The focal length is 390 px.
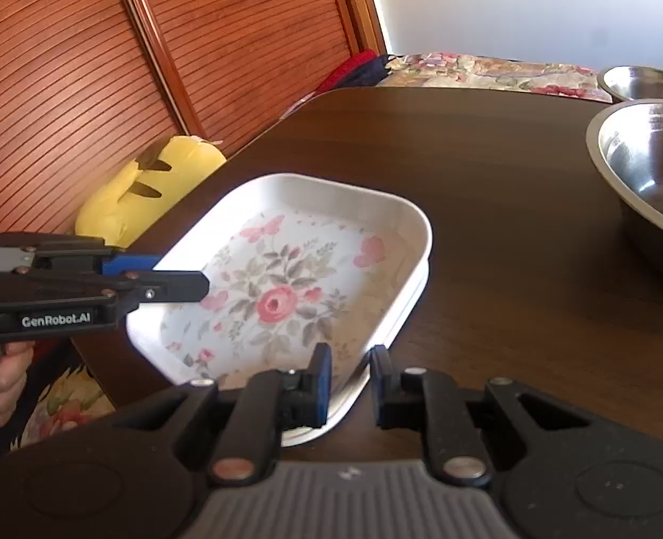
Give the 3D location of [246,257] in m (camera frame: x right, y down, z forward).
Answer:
(-0.045, -0.007, 0.207)

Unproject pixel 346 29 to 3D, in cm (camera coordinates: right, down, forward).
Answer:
(3.9, -78.6, 112.0)

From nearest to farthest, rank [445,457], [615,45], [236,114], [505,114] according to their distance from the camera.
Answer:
[445,457] → [505,114] → [236,114] → [615,45]

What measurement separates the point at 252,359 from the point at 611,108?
0.255 meters

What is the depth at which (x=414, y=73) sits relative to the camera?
1.124m

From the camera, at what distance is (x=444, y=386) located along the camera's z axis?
0.288ft

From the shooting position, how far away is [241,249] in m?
0.211

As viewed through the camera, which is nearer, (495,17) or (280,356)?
(280,356)

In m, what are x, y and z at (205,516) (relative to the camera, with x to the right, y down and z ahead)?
(-0.018, 0.035, 0.045)

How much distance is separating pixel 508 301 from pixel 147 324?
188mm

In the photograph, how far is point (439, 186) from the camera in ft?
0.925

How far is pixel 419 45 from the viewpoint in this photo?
1883 mm

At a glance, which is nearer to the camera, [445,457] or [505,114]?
[445,457]

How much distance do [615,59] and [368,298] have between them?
6.431ft

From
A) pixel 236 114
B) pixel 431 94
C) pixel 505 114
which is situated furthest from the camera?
pixel 236 114

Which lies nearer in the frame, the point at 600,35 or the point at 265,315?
the point at 265,315

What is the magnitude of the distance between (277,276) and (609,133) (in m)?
0.212

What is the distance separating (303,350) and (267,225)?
0.083 meters

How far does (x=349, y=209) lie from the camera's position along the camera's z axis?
0.198 meters

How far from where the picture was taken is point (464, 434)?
65 millimetres

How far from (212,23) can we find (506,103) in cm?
77.3

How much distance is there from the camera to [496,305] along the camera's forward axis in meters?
0.195

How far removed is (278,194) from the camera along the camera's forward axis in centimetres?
22.0
